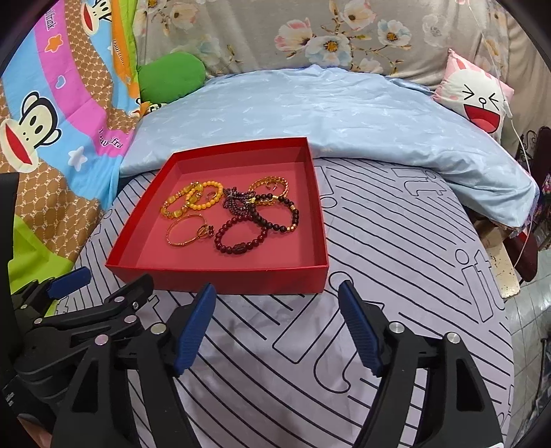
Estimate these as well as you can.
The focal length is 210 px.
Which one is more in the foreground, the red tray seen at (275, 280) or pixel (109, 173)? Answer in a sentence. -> For the red tray seen at (275, 280) versus pixel (109, 173), closer to the camera is the red tray seen at (275, 280).
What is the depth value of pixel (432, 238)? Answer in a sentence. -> Measured from the camera, pixel (432, 238) is 0.223 m away.
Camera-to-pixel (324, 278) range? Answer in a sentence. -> The range from the camera to pixel (324, 278) is 0.174 m.
